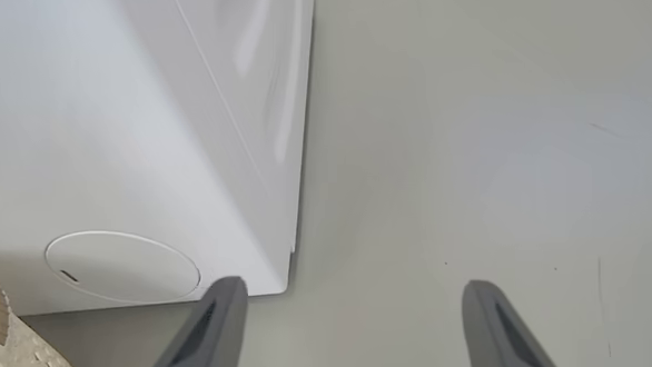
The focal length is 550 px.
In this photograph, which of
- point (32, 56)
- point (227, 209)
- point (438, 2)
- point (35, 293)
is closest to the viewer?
point (32, 56)

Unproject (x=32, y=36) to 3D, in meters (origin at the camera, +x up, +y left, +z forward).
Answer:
(0.061, 0.121, 0.229)

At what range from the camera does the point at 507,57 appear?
534 millimetres

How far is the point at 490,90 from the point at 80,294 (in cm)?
39.4

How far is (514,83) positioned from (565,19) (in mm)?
101

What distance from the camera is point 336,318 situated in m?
0.412

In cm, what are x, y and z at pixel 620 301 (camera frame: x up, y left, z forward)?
(-8.2, -20.4, 37.1)

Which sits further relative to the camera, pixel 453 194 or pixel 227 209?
pixel 453 194

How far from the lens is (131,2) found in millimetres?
231

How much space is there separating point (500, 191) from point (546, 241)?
0.057 m

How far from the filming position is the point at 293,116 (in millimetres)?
479

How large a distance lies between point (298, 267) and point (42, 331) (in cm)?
22.9

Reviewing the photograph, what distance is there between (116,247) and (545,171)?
1.094 ft

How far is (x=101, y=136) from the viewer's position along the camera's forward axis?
0.277 meters

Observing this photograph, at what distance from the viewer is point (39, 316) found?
18.67 inches

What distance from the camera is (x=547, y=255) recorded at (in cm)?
40.3

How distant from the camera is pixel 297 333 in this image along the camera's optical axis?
0.413m

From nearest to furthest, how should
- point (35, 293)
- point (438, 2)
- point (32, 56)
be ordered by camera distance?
point (32, 56) → point (35, 293) → point (438, 2)

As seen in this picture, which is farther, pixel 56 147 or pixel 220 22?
pixel 220 22

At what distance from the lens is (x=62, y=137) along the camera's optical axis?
0.914ft

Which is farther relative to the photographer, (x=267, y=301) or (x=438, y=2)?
(x=438, y=2)

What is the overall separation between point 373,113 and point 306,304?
0.659 ft

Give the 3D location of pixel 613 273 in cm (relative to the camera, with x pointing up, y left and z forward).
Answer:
(-6.4, -20.6, 38.4)
